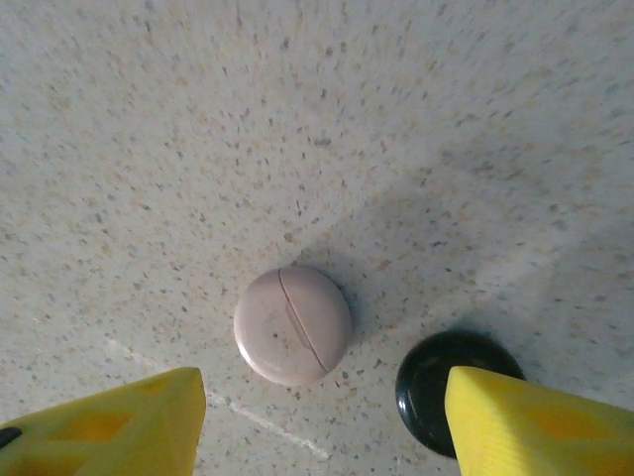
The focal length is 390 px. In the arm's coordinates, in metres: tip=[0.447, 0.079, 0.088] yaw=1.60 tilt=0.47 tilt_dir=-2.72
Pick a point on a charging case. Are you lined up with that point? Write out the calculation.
Charging case: pixel (293, 324)
Where the gripper would land: (354, 323)
Gap right in the picture ≈ -0.023 m
Gap up in the picture ≈ 0.000 m
Picture right, in the arm's axes = (cos(yaw), sin(yaw)) = (cos(1.60), sin(1.60)) = (-0.029, 1.000)
Picture up, in the arm's axes = (-sin(yaw), cos(yaw)) = (-1.000, -0.029)
Move = gap right × picture right + gap up × picture up = -0.023 × (-0.029, 1.000) + 0.000 × (-1.000, -0.029) = (0.001, -0.023) m
New position = tip + move = (0.447, 0.079) + (0.001, -0.023) = (0.448, 0.056) m
Distance to move = √(0.001² + (-0.023)²) = 0.023 m
Lined up (within 0.02 m)? 0.023 ≥ 0.02, so no
